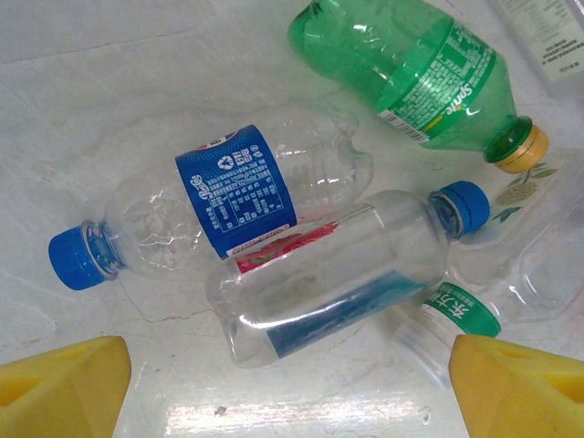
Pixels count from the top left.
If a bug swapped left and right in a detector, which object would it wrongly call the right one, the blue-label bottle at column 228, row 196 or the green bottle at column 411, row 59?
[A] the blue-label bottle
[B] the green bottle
A
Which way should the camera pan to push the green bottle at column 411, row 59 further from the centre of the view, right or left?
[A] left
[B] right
A
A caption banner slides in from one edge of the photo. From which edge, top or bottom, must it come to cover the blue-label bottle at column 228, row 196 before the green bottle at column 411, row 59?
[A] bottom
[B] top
A
